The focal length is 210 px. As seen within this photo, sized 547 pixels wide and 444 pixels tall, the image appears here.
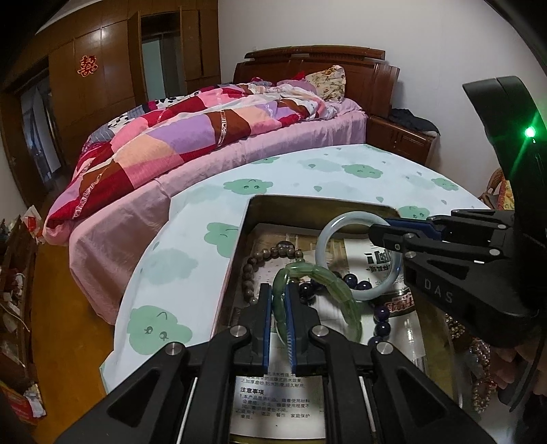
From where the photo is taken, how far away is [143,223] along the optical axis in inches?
23.41

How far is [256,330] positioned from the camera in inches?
3.07

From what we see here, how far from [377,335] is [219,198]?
0.228m

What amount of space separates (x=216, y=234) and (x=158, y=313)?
0.332 ft

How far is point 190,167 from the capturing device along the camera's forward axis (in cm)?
67.5

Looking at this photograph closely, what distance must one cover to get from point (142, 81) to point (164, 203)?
246.8 centimetres

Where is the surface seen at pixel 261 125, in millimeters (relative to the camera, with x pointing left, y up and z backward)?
(65, 512, -882)

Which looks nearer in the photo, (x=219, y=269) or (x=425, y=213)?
(x=219, y=269)

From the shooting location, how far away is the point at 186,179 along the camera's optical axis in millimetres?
663

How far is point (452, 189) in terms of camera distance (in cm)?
28.7

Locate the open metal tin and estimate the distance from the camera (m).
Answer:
(308, 201), 0.195 m

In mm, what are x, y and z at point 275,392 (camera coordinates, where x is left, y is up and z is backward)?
(0, -101, -108)

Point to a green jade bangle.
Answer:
(337, 285)

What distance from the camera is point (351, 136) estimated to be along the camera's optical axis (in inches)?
49.68

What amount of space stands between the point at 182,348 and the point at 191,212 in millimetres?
203

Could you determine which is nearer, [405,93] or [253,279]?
[253,279]

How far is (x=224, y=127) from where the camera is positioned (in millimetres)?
765

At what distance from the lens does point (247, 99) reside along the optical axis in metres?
1.014

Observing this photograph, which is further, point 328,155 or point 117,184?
point 117,184
